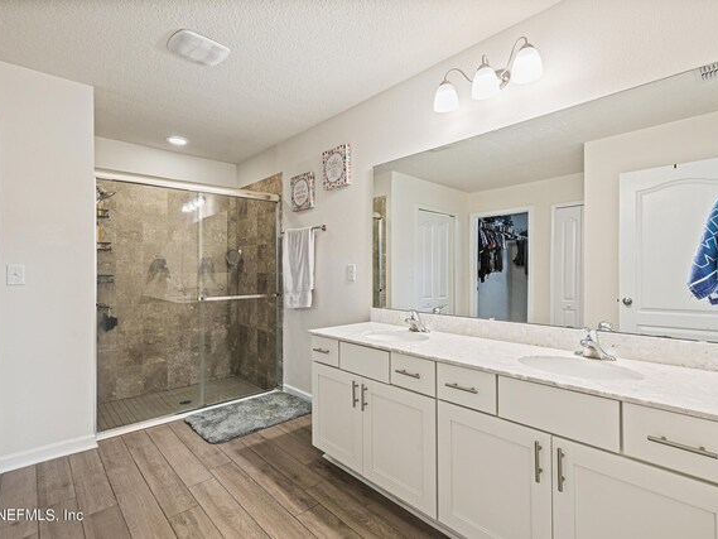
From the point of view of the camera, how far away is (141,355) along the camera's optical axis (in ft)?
9.93

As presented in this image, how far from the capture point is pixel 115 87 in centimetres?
239

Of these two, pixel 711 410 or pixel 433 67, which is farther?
pixel 433 67

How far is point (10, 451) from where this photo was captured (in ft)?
6.80

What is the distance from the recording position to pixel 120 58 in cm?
207

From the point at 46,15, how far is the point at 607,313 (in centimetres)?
295

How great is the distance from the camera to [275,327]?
3.52 m

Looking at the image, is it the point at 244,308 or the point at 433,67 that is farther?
the point at 244,308

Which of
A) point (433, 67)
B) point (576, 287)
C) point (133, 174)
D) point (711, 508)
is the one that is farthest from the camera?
point (133, 174)

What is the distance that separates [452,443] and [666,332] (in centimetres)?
95

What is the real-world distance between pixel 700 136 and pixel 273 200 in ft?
9.72

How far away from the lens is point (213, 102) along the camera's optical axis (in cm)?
264

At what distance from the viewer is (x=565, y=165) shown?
68.1 inches

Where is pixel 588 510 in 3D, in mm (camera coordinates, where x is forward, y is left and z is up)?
(1170, -723, -761)

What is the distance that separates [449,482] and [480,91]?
183 cm

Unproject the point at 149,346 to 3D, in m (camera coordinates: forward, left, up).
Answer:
(3.05, 1.79, -0.66)

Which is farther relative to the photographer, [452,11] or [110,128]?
[110,128]

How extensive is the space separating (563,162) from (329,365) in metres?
1.59

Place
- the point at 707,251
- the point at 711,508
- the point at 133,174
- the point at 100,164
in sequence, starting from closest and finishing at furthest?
the point at 711,508 → the point at 707,251 → the point at 133,174 → the point at 100,164

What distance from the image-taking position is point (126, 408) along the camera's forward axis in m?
2.85

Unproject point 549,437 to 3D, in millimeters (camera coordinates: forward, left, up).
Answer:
(1251, -643, -568)

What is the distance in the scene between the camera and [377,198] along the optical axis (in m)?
2.58

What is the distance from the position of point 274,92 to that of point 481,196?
5.19 feet
